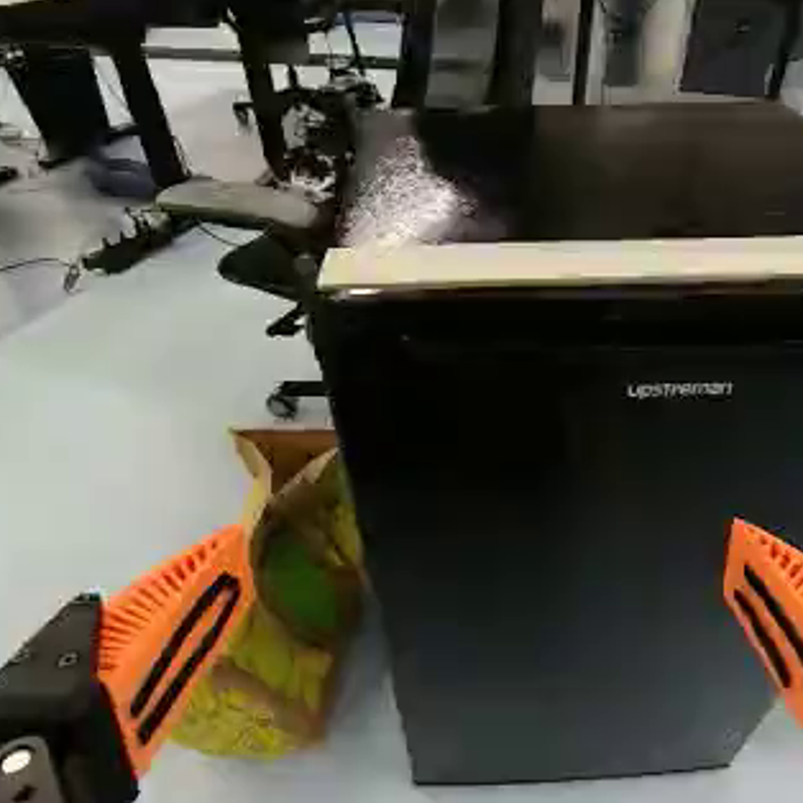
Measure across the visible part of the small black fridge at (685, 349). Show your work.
True size ≈ 85.6 cm
Endpoints: (674, 105), (704, 769)
Apparent size = √((704 - 674)² + (769 - 105)²) = 665 px
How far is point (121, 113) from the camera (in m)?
3.334
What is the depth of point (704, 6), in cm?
285.4
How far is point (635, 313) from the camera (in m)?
0.375
